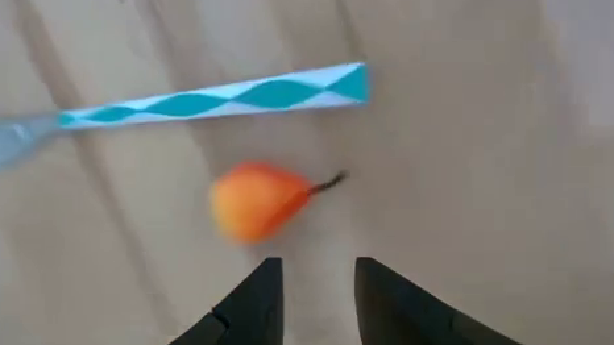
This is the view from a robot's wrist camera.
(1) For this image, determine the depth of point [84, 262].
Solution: 17 centimetres
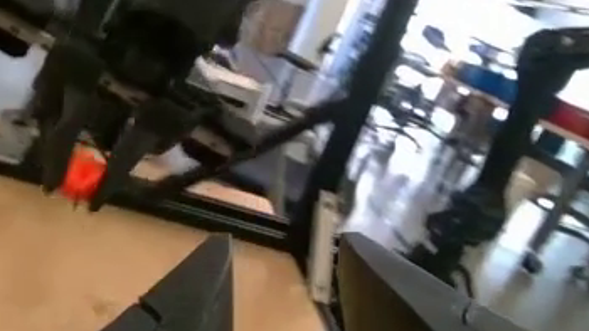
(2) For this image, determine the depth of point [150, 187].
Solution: 73 centimetres
